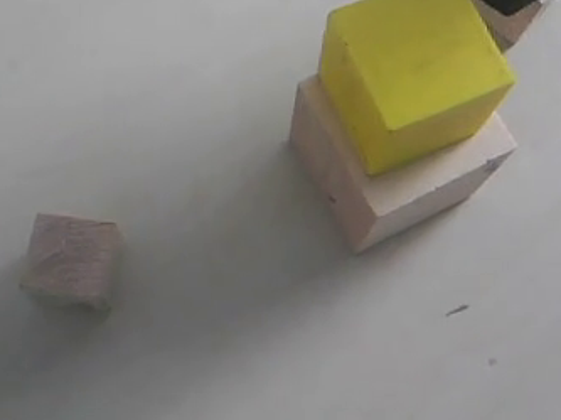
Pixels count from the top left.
Which direction, left or right as seen in the image, should the tiny pale wood cube @ x=73, y=253 be nudged to get it closer to the smaller wood cube @ x=507, y=29?
1: right
2: left
1: right
Hauling the smaller wood cube @ x=507, y=29 over to the tiny pale wood cube @ x=73, y=253, which side of the smaller wood cube @ x=507, y=29 is the trailing side, left or right?
1: right
2: left
1: right
